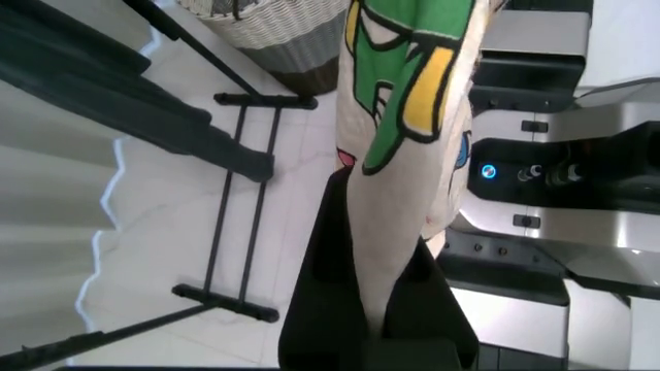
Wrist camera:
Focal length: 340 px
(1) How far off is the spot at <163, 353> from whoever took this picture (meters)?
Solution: Estimated at 1.168 meters.
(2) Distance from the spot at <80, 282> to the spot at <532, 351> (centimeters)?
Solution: 150.6 centimeters
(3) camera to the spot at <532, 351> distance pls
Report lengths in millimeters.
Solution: Its depth is about 327 millimeters.
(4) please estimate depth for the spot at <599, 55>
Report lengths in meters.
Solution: Somewhere near 0.376 meters.
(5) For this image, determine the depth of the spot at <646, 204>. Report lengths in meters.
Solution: 0.301 meters, roughly.
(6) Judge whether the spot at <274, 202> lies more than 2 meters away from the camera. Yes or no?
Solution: no
